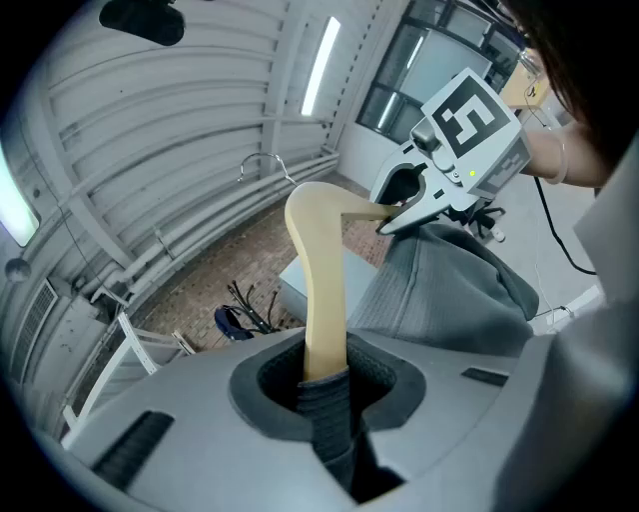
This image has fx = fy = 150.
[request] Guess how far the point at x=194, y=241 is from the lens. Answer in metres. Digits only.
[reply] 1.19
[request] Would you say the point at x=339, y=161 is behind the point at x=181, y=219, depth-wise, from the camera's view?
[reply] Yes.
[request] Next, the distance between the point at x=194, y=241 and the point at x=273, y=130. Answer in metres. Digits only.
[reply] 1.57
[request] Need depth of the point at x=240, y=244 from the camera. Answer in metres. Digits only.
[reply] 1.59
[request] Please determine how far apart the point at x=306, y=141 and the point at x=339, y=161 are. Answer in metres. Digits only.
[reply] 1.12
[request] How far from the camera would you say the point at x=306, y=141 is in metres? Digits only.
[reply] 2.37
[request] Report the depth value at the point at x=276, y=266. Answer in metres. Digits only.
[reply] 1.58
